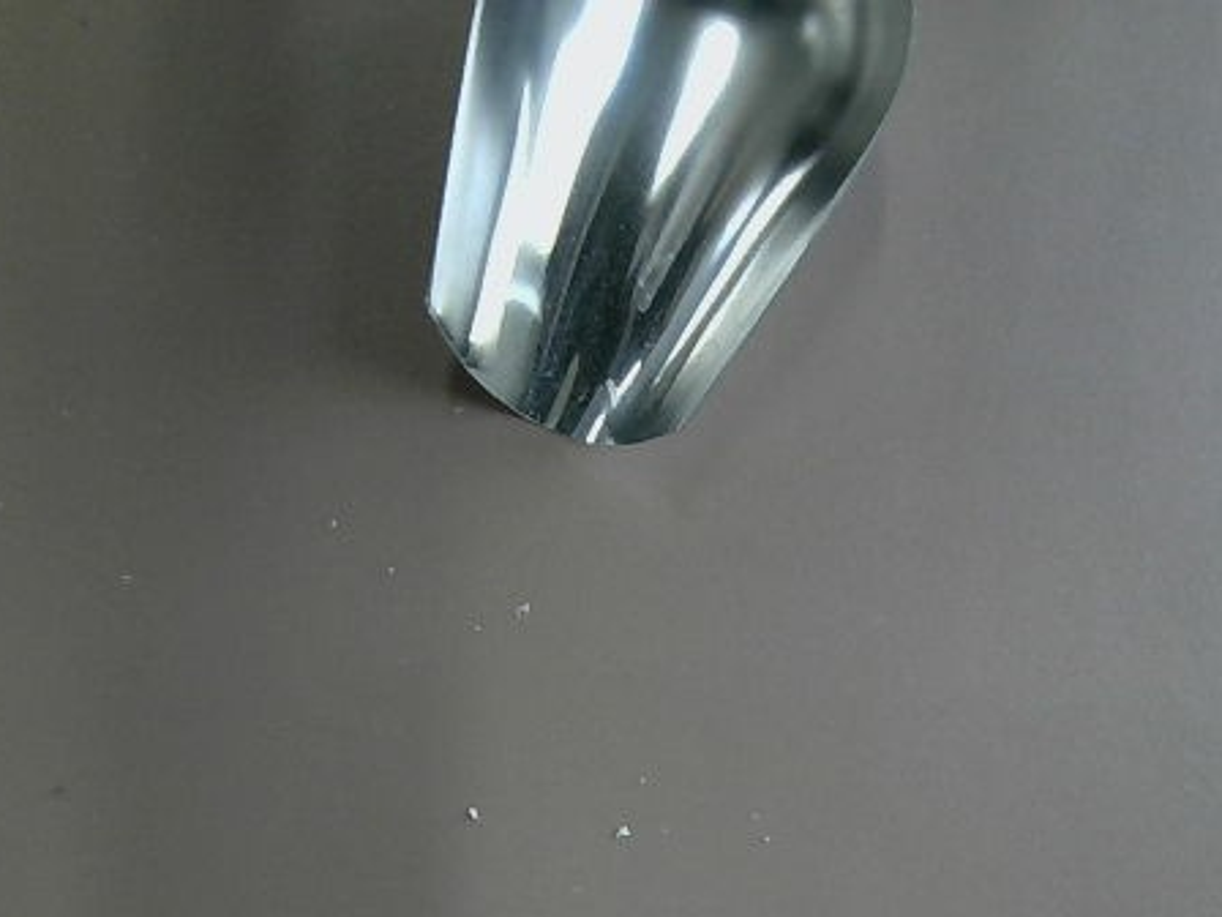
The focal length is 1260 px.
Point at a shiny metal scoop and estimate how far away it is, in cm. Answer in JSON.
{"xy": [557, 307], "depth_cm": 31.5}
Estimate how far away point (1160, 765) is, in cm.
34.3
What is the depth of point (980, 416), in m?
0.33
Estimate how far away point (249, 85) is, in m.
0.32
